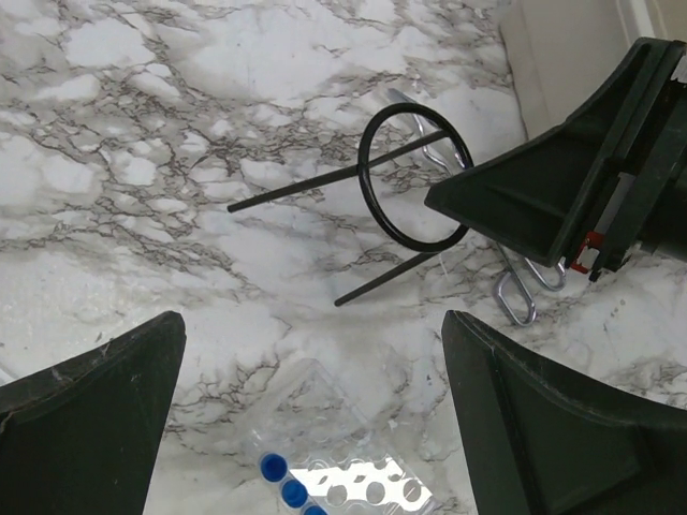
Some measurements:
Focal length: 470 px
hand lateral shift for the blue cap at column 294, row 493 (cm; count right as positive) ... -1.6
